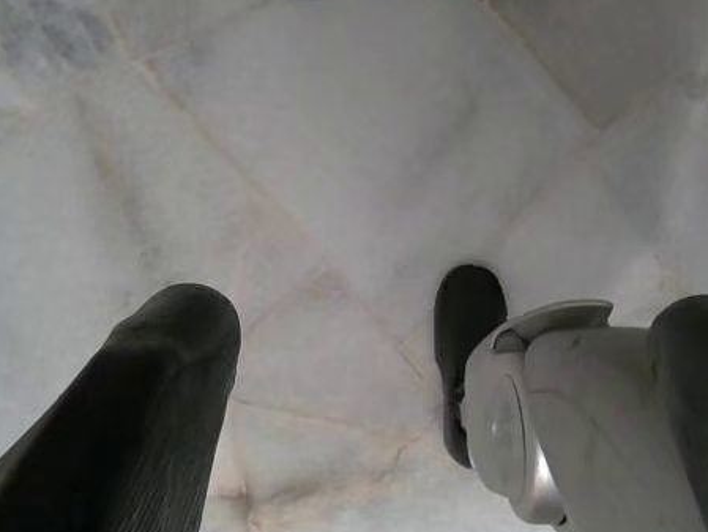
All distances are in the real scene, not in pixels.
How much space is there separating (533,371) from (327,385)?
337 millimetres

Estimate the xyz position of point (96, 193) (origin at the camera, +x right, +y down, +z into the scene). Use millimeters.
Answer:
(-216, -60, 557)

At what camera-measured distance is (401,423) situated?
54.6cm

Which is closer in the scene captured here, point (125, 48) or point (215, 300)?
point (215, 300)

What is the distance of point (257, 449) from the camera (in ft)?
1.807

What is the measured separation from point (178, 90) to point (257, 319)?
204 mm

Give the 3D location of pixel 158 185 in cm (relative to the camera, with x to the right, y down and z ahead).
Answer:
(-16.4, -6.7, 55.5)

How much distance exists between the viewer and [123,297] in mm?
555

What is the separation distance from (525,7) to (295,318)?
13.09 inches

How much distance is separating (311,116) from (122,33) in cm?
17.2

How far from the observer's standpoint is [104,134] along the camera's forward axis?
0.557 meters

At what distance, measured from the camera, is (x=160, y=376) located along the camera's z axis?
0.072m

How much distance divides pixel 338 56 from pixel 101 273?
272mm

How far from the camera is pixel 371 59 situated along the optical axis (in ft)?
1.798

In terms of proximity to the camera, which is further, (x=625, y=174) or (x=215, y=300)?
(x=625, y=174)

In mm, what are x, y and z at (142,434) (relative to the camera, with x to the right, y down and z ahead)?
(-21, 17, 66)

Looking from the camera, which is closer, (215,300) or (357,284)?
(215,300)

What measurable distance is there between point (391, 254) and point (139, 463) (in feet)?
1.610

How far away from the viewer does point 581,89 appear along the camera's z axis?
544 millimetres

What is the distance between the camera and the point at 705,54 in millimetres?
539

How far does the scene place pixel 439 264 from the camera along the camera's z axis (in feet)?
1.802
